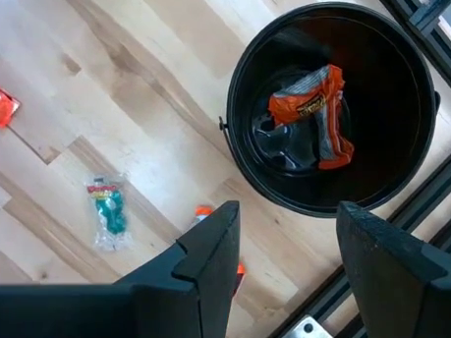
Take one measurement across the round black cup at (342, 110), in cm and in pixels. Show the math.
Physical span ≈ 14.5 cm
Edges: (227, 110), (435, 110)
Span in the image = 435 − 227 = 208 px
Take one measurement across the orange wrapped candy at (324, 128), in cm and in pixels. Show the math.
Physical span ≈ 9.1 cm
Edges: (300, 80), (342, 165)
Span in the image = √((342 − 300)² + (165 − 80)²) = 95 px
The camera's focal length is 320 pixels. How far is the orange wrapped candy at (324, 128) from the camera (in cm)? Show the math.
Depth = focal length × physical span / span in the image = 320 × 9.1 / 95 = 30.7 cm
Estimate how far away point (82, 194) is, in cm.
30.7
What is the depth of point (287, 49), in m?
0.272
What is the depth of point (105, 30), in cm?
30.3
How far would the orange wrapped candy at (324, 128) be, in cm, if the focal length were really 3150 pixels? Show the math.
Depth = focal length × physical span / span in the image = 3150 × 9.1 / 95 = 301.7 cm
